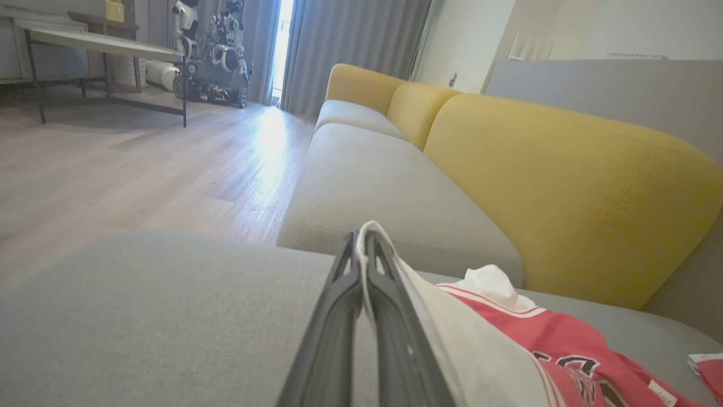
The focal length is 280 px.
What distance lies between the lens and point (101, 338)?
0.217 m

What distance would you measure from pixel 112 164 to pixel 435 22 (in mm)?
3023

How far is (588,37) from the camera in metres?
1.286

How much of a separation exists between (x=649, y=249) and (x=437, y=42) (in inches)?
105.22

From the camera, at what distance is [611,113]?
2.853ft

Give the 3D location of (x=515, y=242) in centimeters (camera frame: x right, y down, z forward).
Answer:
(41.3, 6.9, 73.2)

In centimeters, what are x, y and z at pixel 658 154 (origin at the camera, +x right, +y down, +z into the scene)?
(56.8, -11.9, 49.6)

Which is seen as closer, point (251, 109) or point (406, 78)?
point (251, 109)

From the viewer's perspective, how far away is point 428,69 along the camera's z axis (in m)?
2.702

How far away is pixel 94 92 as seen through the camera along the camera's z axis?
6.677 feet

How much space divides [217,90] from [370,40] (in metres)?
1.789

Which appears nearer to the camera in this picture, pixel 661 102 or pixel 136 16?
pixel 661 102

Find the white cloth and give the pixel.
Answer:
[452,333]

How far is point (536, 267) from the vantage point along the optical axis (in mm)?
658

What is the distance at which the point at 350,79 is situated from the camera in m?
2.598

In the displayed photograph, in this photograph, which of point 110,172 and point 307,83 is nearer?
point 110,172

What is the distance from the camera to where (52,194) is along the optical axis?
909 millimetres

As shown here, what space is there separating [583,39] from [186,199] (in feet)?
6.590
